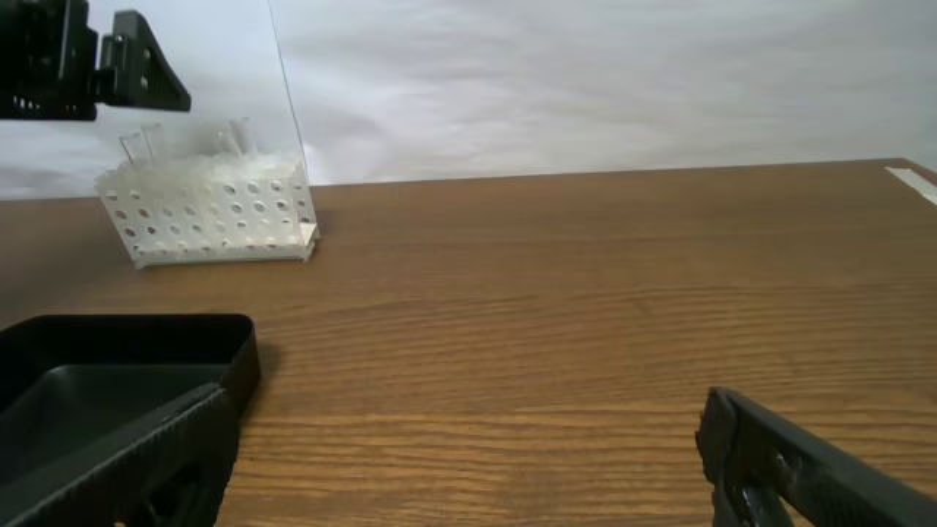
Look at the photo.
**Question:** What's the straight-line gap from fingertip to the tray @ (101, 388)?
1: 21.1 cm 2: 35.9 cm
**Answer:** 2

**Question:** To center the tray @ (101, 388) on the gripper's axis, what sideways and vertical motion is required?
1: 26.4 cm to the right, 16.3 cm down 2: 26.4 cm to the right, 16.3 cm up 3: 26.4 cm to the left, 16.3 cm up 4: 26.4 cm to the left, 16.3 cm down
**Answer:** 4

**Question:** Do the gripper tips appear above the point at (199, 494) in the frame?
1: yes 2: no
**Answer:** 1

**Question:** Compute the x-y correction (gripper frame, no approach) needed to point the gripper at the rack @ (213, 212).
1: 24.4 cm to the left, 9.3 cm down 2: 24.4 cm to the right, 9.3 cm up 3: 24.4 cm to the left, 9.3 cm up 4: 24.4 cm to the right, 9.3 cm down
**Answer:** 1

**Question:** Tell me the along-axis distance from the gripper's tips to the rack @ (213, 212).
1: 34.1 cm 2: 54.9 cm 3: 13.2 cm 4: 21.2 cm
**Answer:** 1

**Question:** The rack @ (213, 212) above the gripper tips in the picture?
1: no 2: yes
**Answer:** 2

